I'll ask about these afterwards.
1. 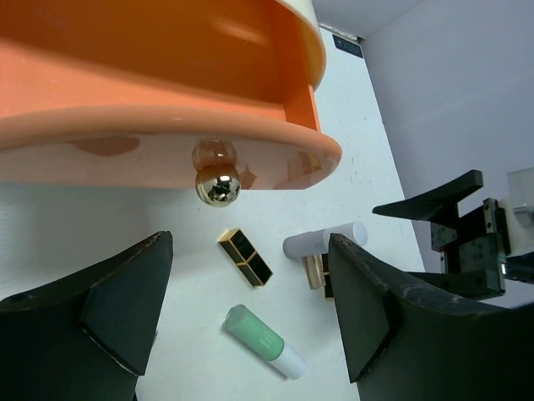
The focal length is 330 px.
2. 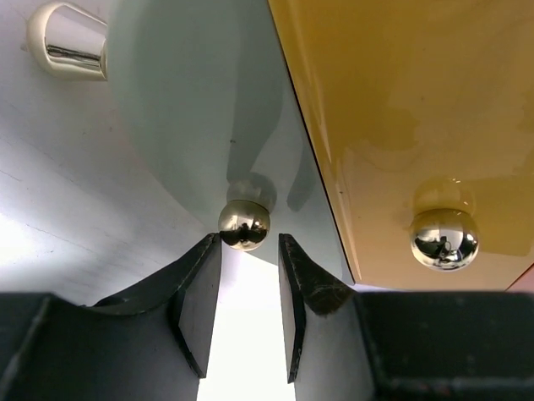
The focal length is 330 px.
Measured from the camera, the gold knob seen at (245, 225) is 0.137 m away.
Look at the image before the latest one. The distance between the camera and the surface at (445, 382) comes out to 0.059 m.
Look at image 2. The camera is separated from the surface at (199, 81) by 0.092 m.
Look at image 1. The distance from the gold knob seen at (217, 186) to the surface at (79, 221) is 0.214 m.
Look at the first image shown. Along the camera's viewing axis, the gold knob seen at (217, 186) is 0.159 m out.
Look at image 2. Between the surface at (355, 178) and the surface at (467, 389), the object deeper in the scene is the surface at (355, 178).
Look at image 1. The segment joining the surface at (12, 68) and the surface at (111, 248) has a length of 0.209 m.
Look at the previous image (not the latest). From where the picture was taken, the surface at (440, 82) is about 0.717 m away.
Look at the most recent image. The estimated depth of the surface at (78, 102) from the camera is 0.133 m.
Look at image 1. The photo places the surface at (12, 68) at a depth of 0.143 m.
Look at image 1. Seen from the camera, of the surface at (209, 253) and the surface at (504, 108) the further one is the surface at (504, 108).
